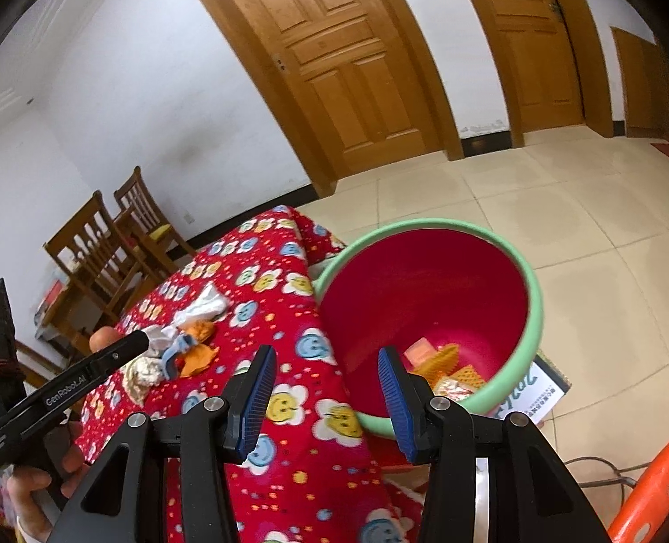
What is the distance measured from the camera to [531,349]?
0.495ft

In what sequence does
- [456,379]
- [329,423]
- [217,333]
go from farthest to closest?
[456,379] > [217,333] > [329,423]

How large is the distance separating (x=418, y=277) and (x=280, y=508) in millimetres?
312

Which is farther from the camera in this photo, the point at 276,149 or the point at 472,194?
the point at 276,149

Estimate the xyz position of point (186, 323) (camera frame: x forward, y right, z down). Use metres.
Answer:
(0.287, -0.177, 0.061)

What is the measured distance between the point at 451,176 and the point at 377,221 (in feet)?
1.693

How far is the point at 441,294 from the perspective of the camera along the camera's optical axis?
36.4 centimetres

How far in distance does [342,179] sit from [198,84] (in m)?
1.212

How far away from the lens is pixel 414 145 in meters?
1.631

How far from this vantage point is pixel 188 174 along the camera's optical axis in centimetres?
172.5

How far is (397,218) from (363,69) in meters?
0.986

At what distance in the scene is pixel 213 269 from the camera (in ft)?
1.368

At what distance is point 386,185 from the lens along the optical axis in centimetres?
154.7

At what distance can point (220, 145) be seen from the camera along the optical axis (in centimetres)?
156.3

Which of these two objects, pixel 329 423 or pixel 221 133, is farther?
pixel 221 133

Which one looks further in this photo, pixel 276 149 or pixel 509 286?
pixel 276 149

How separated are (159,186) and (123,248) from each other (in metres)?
0.993

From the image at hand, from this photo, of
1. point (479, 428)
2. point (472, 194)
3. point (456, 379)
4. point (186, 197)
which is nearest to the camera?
point (479, 428)

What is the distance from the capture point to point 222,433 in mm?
64

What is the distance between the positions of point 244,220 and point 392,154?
1188 mm

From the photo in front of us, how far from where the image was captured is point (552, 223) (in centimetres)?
82.1

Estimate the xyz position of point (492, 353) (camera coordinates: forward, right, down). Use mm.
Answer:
(352, 242, 123)

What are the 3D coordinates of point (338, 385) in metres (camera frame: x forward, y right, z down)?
(0.188, 0.003, 0.084)
